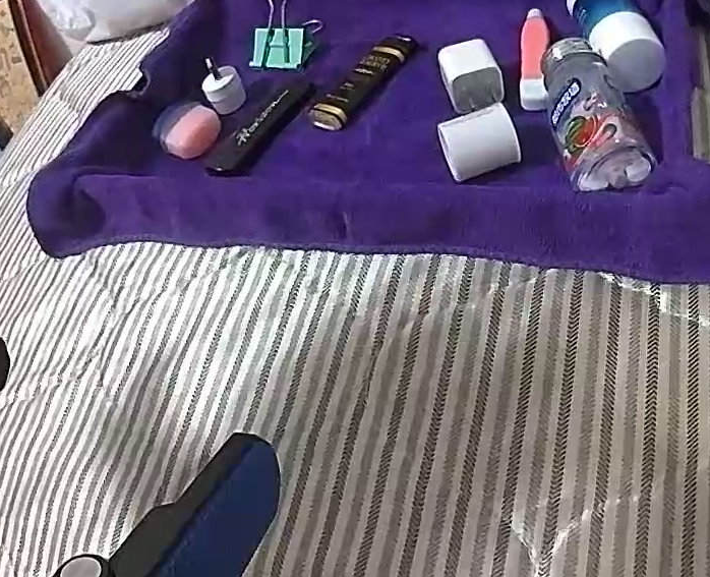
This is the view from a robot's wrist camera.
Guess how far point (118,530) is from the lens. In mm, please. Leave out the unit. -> 248
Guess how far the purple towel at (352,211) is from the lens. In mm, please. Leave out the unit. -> 266
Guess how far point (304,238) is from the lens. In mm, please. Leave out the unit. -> 291
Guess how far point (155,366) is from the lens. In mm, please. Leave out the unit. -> 292
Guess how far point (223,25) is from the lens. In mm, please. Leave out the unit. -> 428
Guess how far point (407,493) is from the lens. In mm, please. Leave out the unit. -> 219
